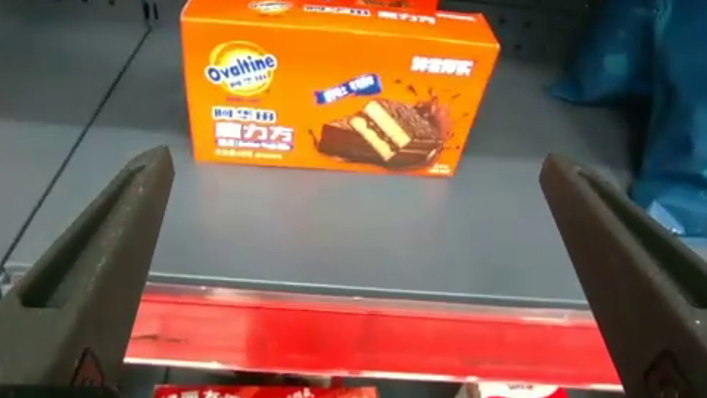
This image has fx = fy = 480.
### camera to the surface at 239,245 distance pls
27 centimeters.

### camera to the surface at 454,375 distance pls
27 centimeters.

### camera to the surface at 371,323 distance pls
26 centimeters.

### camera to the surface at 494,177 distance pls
35 centimeters.

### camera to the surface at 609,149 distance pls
40 centimeters.

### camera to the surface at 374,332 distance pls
26 centimeters.

